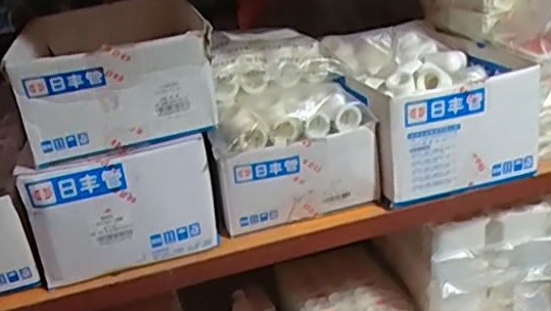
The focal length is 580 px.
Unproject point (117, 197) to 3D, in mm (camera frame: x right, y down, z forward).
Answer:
(-166, 44, 609)

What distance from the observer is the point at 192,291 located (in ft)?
3.219

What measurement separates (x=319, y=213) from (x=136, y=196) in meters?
0.230

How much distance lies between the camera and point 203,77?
59.0 centimetres

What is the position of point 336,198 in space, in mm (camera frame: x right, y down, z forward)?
(75, 53, 718)

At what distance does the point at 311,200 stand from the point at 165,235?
18.0cm

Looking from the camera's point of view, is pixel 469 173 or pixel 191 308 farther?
pixel 191 308

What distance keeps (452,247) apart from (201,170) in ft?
1.209

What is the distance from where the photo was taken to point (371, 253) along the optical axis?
3.400ft

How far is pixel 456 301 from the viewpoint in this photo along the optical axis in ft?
2.788

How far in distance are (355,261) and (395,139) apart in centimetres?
41.8

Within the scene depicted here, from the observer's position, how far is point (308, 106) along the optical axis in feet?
2.168

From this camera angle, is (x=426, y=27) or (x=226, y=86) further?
(x=426, y=27)

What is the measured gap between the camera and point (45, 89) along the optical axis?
54.4 centimetres

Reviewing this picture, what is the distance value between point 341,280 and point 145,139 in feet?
1.683

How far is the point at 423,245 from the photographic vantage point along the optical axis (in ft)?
2.695

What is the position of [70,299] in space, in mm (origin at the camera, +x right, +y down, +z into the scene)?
(-217, 152, 615)

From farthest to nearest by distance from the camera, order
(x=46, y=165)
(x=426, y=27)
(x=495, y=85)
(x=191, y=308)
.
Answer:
(x=191, y=308), (x=426, y=27), (x=495, y=85), (x=46, y=165)

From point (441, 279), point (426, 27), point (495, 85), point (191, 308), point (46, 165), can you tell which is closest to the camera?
point (46, 165)

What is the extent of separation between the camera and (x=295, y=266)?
1.050 meters

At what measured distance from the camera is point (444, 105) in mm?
665

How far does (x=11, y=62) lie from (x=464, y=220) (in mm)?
580

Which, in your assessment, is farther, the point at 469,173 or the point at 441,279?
the point at 441,279
